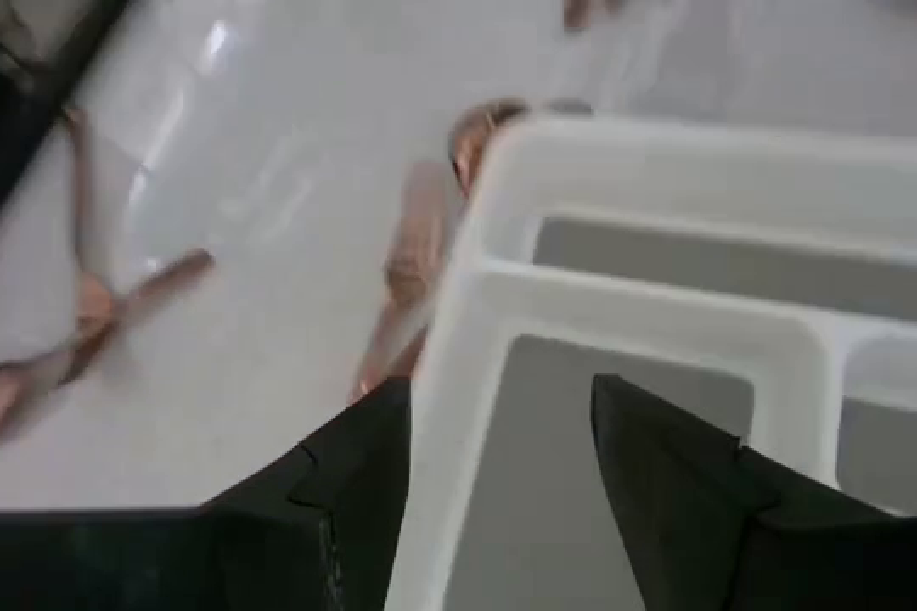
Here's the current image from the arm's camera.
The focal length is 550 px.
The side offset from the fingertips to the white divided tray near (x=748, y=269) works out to 0.107 meters right.
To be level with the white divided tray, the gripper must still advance 0.120 meters.
